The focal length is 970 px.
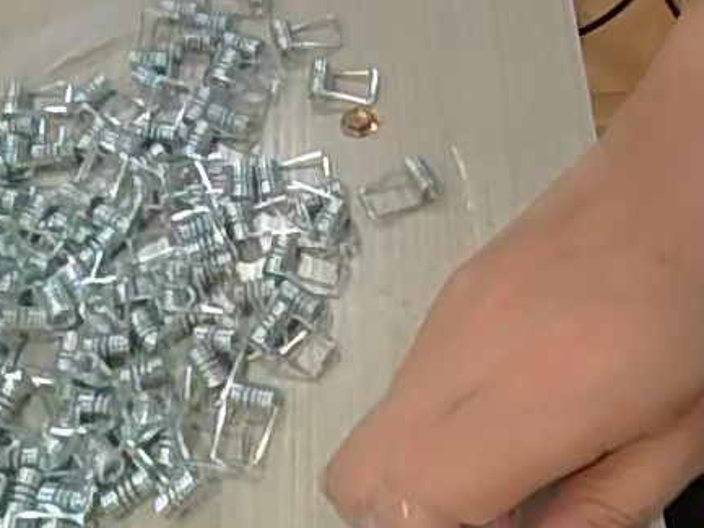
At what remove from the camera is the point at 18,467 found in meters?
0.26

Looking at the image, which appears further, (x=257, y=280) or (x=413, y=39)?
(x=413, y=39)

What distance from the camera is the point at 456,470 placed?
0.615 ft

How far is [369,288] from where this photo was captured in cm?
27.8

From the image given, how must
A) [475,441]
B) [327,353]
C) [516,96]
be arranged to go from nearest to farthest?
[475,441], [327,353], [516,96]

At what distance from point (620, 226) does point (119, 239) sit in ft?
0.49

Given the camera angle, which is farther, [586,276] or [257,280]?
[257,280]

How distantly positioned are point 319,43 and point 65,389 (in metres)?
0.14

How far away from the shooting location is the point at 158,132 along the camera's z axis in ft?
1.00

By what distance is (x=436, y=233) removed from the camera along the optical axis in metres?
0.28

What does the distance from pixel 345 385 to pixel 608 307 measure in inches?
3.57

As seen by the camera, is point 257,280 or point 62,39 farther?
point 62,39

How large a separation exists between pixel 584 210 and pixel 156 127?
0.15 m

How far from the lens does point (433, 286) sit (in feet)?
0.91

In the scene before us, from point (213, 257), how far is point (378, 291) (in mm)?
48

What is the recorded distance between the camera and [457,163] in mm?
293

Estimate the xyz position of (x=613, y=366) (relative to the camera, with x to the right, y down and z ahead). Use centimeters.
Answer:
(5.1, 2.0, 18.8)

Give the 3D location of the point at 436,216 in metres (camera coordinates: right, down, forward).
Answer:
(0.025, -0.014, 0.287)

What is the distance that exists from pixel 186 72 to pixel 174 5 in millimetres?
25

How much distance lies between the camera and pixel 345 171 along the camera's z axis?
0.29 m

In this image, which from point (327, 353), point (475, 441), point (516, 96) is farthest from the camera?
point (516, 96)

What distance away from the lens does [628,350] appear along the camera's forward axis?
0.619ft

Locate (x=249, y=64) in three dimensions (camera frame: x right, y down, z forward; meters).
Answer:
(-0.033, -0.066, 0.315)
